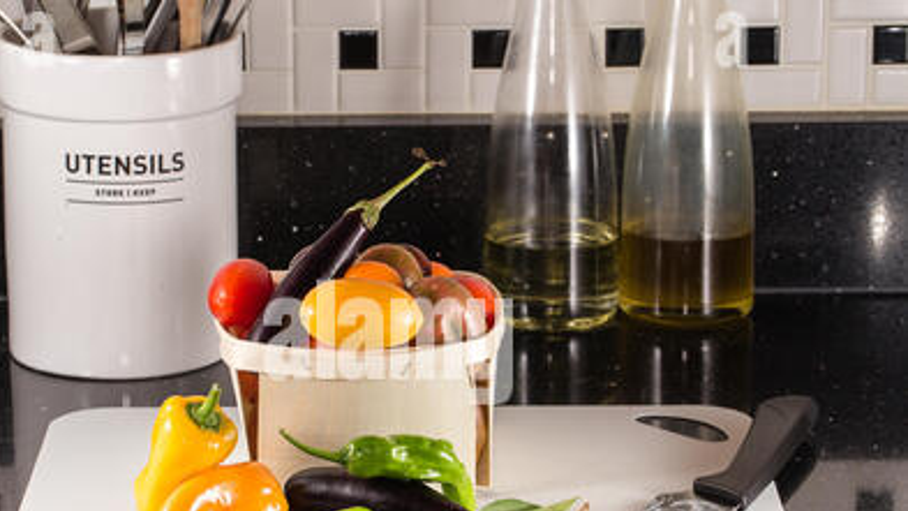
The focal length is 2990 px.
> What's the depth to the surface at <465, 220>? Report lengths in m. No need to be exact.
1.97 m
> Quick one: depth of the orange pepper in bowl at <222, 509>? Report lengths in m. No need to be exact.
1.57 m
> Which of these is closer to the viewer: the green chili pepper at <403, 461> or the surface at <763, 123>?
The green chili pepper at <403, 461>
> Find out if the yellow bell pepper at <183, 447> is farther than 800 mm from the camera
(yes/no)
Yes
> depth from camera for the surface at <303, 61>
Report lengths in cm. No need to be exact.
196 cm
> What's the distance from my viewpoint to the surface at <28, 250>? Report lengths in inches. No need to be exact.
71 in
